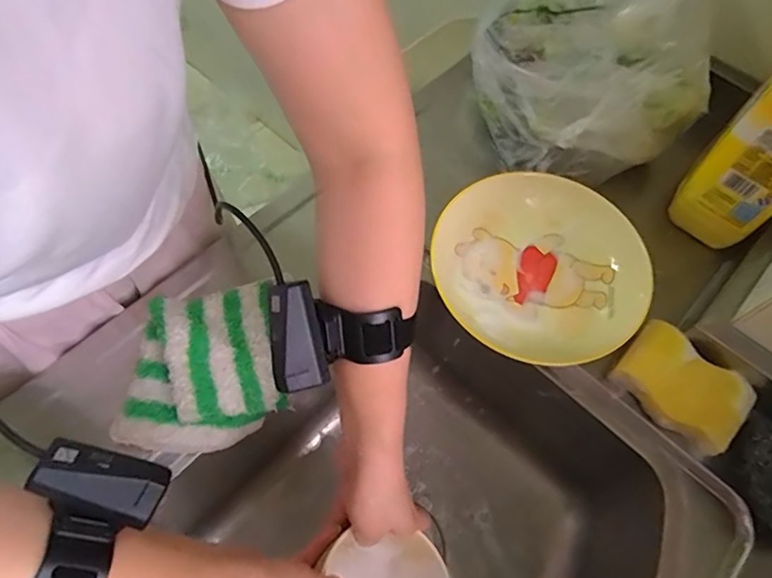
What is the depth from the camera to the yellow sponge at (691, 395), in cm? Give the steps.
Edges: (628, 347), (739, 429)
Actual size across the line of sight ≈ 12.0 cm
Size in the image = √((739 - 628)² + (429 - 347)²) = 138 px
Focal length ≈ 530 px
Distance from the camera = focal length × actual size / size in the image = 530 × 12.0 / 138 = 46.1 cm
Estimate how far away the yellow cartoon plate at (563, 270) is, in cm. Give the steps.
Edges: (430, 268), (652, 268)
Actual size across the line of sight ≈ 21.2 cm
Size in the image = 652 - 430 = 222 px
Distance from the camera = focal length × actual size / size in the image = 530 × 21.2 / 222 = 50.6 cm
